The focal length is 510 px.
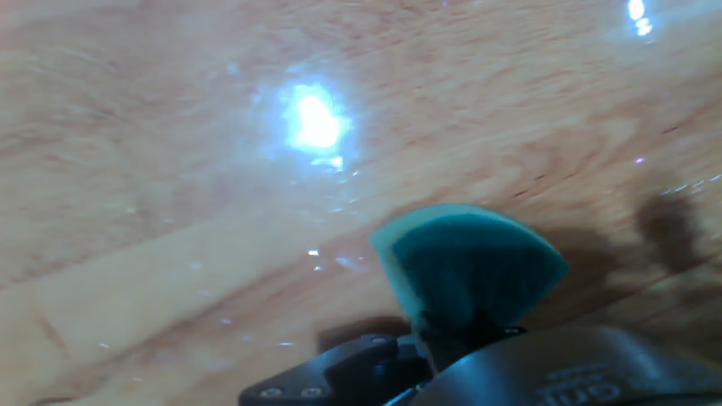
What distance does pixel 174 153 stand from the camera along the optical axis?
0.735 ft

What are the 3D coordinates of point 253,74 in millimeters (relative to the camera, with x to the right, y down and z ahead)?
(-50, -57, 224)

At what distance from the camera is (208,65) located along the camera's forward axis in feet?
0.732

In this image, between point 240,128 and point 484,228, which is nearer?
point 484,228

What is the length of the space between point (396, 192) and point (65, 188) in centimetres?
14.4

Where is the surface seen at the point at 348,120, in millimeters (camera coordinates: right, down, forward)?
(-9, -38, 225)

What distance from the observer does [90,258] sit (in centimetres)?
22.5

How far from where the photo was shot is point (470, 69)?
226 mm

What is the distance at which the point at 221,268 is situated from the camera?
226 millimetres

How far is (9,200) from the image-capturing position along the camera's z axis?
223mm

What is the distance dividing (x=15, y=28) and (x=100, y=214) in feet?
0.290

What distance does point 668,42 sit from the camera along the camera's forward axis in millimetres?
228

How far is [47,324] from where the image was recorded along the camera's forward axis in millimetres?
225

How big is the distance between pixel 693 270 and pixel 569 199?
6.6 cm

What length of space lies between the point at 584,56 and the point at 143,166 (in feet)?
0.657

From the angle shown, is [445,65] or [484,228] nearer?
[484,228]

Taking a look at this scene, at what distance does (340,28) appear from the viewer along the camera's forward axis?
224 millimetres

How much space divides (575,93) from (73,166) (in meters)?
0.223

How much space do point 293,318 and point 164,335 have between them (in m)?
0.058

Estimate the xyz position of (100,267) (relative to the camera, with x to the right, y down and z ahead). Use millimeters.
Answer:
(-117, 28, 225)
